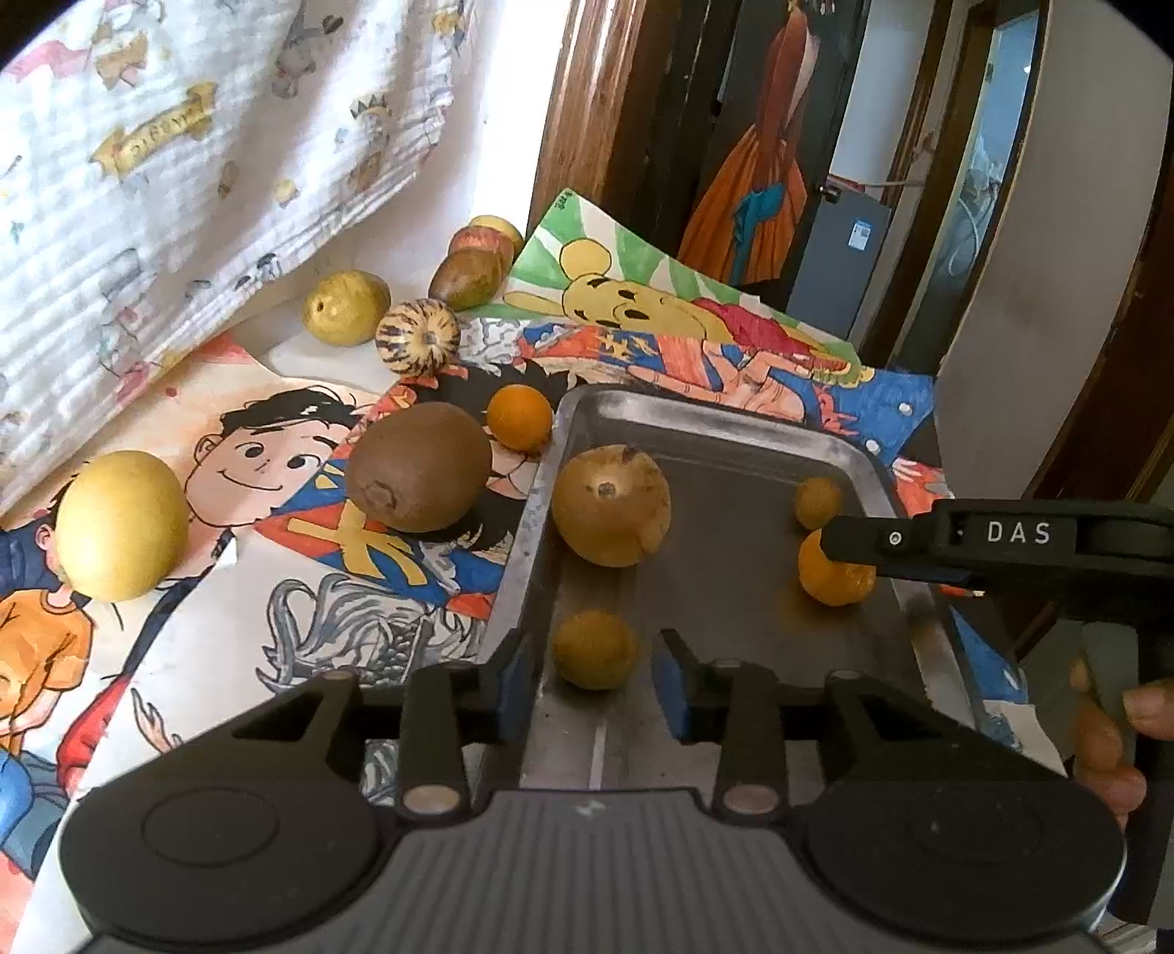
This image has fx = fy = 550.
Q: camera frame: the location of the small tan fruit near 595,649 relative to the metal tray near 734,425, as left/right, up/down, forward/back distances?
(A) right 3.5 in, up 3.9 in, back 6.3 in
(B) left 3.5 in, down 3.9 in, back 6.3 in
(C) right 3.5 in, down 3.9 in, back 6.3 in
(D) left 3.5 in, up 3.9 in, back 6.3 in
A: (B) left 3.5 in, down 3.9 in, back 6.3 in
Q: Would a robot that picked up the large tan fruit near 611,505 and carried it to the metal tray near 734,425 need to move it farther from the camera or closer to the camera?
(A) closer
(B) farther
A: (B) farther
Q: From the small tan fruit near 595,649, is the large tan fruit near 611,505 down or up in the frame?
(A) up
(B) down
A: (A) up
Q: In this gripper camera view, is the small tan fruit near 595,649 too wide to fit between fingers that open to 3 in?
(A) Yes
(B) No
A: (B) No
